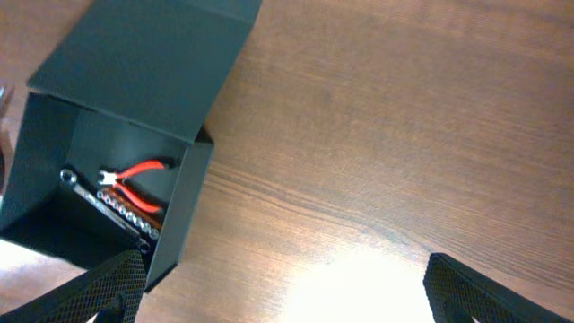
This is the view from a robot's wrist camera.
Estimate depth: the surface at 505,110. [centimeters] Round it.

approximately 37 cm

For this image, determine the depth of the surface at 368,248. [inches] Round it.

approximately 15 in

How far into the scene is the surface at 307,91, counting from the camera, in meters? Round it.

approximately 0.39 m

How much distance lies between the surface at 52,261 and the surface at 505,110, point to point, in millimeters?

approximately 665 mm

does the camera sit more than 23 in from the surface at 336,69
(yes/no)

no

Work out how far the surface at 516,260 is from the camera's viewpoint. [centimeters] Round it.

approximately 38 cm

